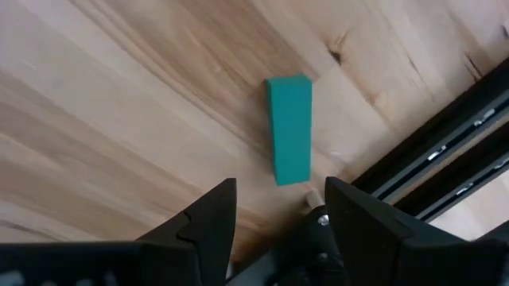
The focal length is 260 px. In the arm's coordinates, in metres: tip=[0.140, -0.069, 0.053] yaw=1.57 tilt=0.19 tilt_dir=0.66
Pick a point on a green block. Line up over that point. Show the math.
Green block: at (289, 88)
Where the gripper would land: (262, 121)
Error right in the picture ≈ 0.013 m
Error up in the picture ≈ 0.026 m
Picture right, in the arm's axes = (cos(yaw), sin(yaw)) = (cos(1.57), sin(1.57)) = (0.001, 1.000)
Picture up, in the arm's axes = (-sin(yaw), cos(yaw)) = (-1.000, 0.001)
Move = error right × picture right + error up × picture up = 0.013 × (0.001, 1.000) + 0.026 × (-1.000, 0.001) = (-0.026, 0.013) m
New position = tip + move = (0.140, -0.069) + (-0.026, 0.013) = (0.114, -0.056) m
Distance to move = √((-0.026)² + 0.013²) = 0.029 m
Lined up already (within 0.02 m)? 0.029 ≥ 0.02, so no
